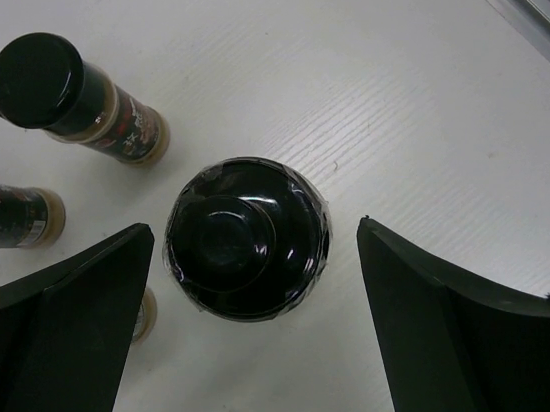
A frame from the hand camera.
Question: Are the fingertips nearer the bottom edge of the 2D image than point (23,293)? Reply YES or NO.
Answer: NO

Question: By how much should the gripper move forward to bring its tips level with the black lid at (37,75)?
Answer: 5.3 cm

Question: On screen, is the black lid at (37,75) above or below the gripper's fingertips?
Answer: above

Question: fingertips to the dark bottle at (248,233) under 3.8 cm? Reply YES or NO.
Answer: NO

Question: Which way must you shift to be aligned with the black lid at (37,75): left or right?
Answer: left

